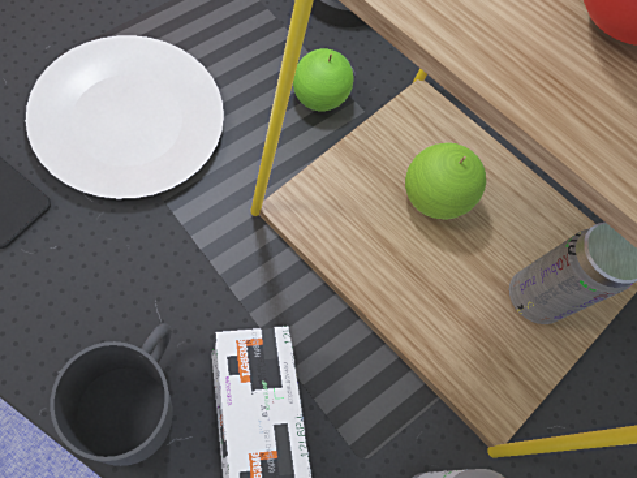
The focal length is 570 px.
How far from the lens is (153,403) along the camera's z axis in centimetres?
50.9

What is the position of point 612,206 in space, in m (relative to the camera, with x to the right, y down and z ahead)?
(0.139, -0.015, 0.301)

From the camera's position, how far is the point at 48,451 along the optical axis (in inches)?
39.48

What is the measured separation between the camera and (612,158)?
0.31 metres

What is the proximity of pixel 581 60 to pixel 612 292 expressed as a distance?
257 millimetres

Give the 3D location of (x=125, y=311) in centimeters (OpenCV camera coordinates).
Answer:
(-19.4, 7.3, 54.2)

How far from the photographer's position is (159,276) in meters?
0.56

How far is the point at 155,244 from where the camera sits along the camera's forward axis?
578mm

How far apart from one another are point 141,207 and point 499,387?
1.329 ft

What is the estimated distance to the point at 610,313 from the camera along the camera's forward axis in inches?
25.18

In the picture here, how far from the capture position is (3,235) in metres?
0.54

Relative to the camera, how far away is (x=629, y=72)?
1.114ft

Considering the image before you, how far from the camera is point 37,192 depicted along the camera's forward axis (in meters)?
0.56

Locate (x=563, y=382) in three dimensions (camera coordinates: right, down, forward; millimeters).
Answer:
(239, 145, 611)

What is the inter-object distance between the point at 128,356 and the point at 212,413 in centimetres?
10.5
